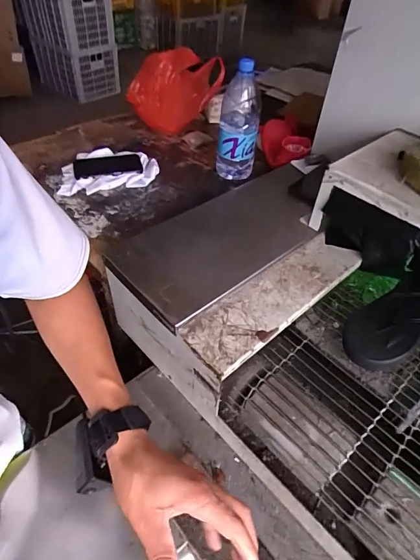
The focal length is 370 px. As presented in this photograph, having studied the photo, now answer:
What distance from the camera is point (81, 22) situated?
211.9 cm

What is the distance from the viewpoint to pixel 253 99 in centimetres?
79.9

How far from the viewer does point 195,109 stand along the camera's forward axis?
103.0cm

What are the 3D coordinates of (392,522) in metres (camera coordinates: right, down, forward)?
(0.214, 0.285, 0.431)

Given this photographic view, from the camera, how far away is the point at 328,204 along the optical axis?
26.01 inches

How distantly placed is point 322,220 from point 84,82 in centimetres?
234.3

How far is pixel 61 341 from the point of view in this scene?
0.401m

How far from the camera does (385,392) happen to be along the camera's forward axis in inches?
22.26

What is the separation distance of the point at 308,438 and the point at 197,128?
2.968 feet

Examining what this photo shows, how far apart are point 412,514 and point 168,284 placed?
0.436 metres

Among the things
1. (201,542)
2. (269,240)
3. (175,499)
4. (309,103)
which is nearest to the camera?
(175,499)

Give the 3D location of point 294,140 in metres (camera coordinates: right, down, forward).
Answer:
(0.211, -0.347, 0.915)

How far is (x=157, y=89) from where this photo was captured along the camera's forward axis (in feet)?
3.219

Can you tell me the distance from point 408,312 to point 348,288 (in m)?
0.138

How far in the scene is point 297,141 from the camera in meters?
0.916

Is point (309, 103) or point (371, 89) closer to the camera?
point (371, 89)

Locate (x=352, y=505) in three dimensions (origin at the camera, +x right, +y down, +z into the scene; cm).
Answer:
(17.7, 28.1, 45.6)

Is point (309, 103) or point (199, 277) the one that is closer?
point (199, 277)

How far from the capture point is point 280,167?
0.859 m

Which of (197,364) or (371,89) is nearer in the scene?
(197,364)

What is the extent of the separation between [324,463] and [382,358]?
0.172 metres

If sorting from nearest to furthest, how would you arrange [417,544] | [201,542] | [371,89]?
1. [417,544]
2. [201,542]
3. [371,89]

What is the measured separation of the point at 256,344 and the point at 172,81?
2.441 feet
